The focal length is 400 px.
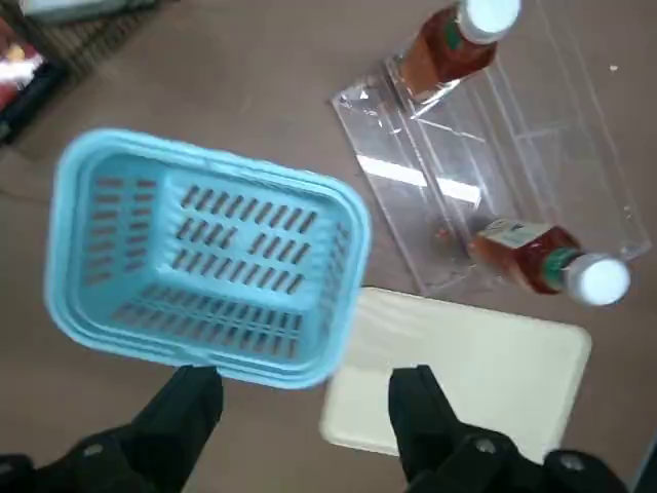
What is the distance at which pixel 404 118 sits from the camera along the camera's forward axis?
1.846 ft

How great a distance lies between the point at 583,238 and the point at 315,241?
0.40m

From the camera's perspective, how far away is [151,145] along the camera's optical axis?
1.301ft

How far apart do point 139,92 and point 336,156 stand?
294mm

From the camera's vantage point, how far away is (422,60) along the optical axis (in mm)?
380

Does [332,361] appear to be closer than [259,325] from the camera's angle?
Yes

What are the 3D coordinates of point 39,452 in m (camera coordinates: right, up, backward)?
(-0.480, -0.332, -0.648)

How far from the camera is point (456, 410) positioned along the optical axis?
632mm

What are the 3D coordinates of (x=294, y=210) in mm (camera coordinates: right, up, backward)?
(-55, 59, -582)

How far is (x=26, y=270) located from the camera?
60.0cm

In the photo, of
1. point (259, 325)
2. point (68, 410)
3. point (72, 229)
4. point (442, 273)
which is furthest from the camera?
point (68, 410)

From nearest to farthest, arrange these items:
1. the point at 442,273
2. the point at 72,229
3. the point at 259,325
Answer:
1. the point at 72,229
2. the point at 259,325
3. the point at 442,273

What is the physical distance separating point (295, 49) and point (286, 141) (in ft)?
0.41

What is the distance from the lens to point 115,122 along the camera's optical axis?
22.27 inches

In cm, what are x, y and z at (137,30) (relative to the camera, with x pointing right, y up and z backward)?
(-26.9, 30.5, -54.5)

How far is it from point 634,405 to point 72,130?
96.1 centimetres

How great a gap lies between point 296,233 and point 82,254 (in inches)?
10.71

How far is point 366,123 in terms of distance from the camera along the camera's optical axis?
56.5 centimetres

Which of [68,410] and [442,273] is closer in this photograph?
[442,273]

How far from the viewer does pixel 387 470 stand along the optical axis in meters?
0.65

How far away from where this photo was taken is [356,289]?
0.42 m

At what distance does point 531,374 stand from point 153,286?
59.2 centimetres

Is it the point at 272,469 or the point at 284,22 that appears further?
the point at 272,469
